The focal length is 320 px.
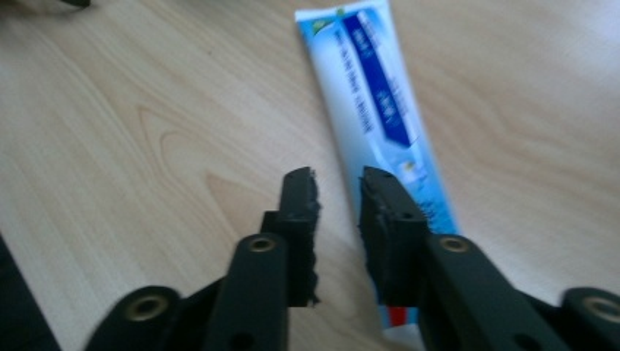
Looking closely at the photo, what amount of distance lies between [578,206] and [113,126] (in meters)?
0.253

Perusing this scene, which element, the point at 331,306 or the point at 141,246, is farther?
the point at 141,246

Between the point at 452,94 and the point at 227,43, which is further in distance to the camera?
the point at 227,43

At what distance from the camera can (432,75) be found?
18.2cm

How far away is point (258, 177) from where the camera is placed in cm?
16.9

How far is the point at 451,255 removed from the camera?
2.67 inches

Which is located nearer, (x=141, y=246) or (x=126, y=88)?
(x=141, y=246)

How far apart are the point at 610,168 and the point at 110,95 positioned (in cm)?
28.1

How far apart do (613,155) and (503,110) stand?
0.170 ft

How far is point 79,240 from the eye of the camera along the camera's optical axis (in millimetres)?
166

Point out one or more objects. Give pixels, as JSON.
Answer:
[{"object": "blue-and-white toothpaste tube", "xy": [376, 119]}]

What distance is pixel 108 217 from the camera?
0.557 ft

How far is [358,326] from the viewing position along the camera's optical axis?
13.5cm

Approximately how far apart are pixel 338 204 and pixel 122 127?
5.54 inches

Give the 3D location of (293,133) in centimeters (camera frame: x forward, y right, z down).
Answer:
(17.7, -0.9, -2.3)

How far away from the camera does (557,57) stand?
0.580ft

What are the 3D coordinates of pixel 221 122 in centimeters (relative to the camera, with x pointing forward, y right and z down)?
(18.6, -5.1, -3.1)

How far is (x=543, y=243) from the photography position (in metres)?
0.139
